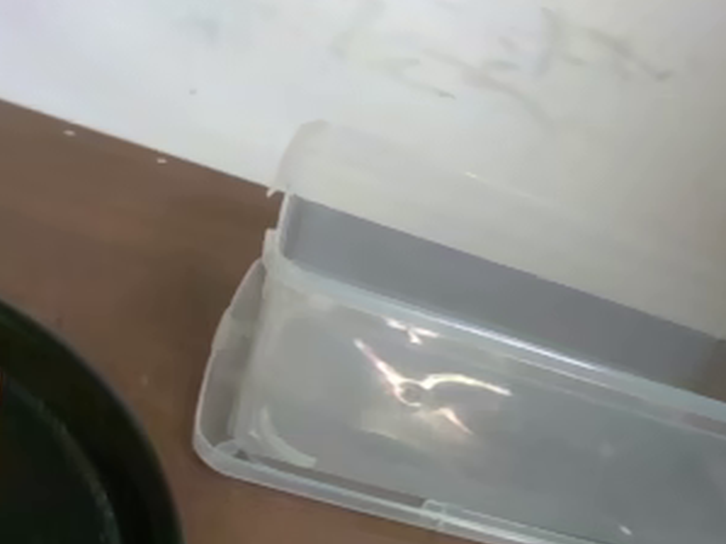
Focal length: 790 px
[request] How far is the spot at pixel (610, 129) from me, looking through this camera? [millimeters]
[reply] 596 mm.
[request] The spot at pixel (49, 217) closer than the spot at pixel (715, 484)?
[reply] No.
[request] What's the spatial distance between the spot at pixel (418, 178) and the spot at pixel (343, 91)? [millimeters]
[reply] 156 mm.
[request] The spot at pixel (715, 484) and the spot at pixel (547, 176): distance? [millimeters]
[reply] 324 mm.
